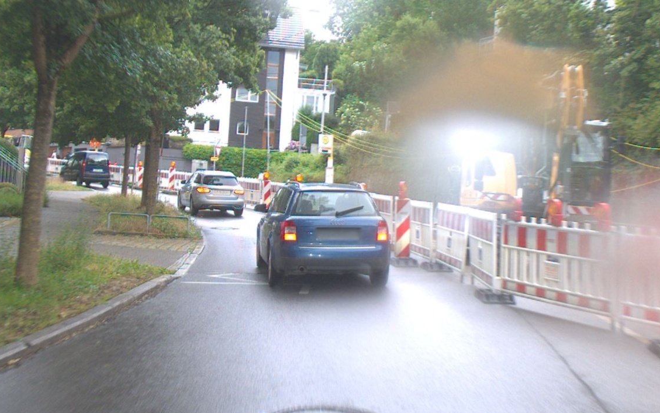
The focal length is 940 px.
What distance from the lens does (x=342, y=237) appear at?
12324 millimetres

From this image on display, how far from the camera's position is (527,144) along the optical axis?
20.1 m

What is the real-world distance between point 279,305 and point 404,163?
3334 cm

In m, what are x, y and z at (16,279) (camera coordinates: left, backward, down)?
(3.59, -11.06, 0.79)

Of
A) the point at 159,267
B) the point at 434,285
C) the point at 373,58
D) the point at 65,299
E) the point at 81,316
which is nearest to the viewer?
the point at 81,316

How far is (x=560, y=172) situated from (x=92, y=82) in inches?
333

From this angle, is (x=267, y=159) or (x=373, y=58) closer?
(x=267, y=159)

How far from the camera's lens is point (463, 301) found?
39.5 feet

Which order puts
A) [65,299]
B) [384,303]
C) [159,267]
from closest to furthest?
[65,299], [384,303], [159,267]

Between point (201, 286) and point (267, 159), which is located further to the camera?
point (267, 159)

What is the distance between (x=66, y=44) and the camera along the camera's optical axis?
11316mm

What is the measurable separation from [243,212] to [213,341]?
928 inches

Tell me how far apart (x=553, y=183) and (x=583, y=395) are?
9436 mm

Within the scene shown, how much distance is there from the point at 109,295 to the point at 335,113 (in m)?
68.0

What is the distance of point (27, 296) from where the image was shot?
1038 cm

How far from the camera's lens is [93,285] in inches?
463

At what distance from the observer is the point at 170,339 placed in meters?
9.18

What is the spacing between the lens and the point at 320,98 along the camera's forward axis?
76.2m

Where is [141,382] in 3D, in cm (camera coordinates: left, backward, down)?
(143, -727, 126)

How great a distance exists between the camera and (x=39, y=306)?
9.95 meters

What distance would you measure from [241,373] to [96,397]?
1244 mm

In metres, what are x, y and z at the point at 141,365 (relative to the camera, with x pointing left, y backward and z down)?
(1.53, -7.84, 1.24)

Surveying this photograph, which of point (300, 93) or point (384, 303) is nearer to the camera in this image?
point (384, 303)
